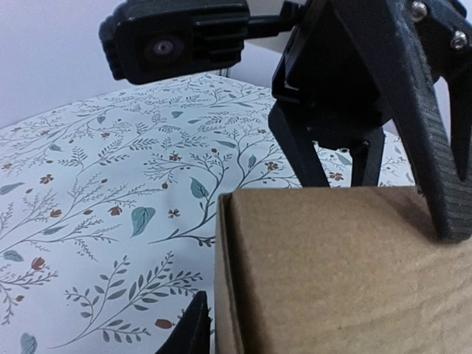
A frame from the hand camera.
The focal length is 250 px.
left/right shift for the cardboard at (x=336, y=269)	Right 21mm.
wrist-cam vertical offset from the gripper's centerline to the cardboard at (x=336, y=269)	Up 50mm.
